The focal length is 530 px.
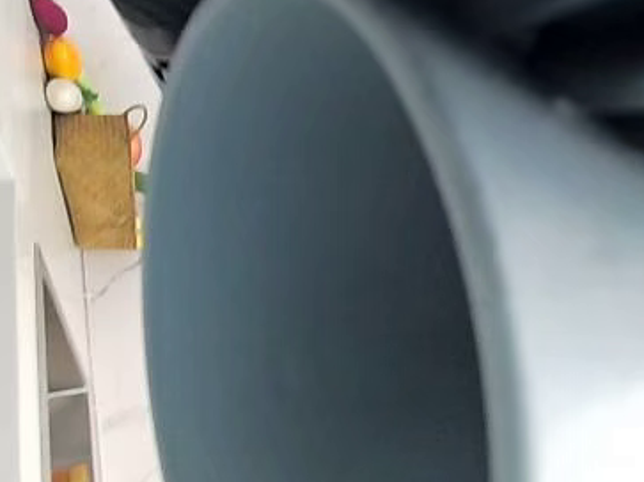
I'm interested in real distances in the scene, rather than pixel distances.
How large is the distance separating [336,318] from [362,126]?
0.039m

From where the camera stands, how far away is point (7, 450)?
0.392m

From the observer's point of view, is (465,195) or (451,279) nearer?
(465,195)

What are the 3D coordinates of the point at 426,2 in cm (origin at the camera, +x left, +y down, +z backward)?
(-1.2, -2.7, -6.0)

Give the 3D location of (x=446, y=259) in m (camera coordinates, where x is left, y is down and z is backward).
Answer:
(-0.025, 0.003, -0.104)

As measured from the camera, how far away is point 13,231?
0.487m

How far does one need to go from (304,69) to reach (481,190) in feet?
0.169

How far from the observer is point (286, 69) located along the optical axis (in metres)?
0.090

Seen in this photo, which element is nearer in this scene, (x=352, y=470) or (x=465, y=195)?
(x=465, y=195)

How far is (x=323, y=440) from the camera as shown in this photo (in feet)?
0.340

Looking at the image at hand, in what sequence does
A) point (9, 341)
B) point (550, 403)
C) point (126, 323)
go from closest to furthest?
point (550, 403), point (9, 341), point (126, 323)

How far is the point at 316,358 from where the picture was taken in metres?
0.109

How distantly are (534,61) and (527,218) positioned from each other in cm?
2.3

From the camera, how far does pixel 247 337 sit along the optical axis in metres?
0.113

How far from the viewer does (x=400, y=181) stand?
4.02 inches

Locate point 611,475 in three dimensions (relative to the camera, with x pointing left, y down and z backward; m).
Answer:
(-0.027, 0.022, -0.048)

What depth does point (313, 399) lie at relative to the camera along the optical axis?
107 millimetres

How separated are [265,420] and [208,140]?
0.181ft

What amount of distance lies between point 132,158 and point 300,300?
0.857m

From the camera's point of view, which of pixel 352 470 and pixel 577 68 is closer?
pixel 577 68

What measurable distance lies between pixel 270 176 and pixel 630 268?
70mm

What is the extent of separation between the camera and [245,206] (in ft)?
0.360

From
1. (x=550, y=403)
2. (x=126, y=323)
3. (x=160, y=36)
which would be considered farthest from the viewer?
(x=126, y=323)
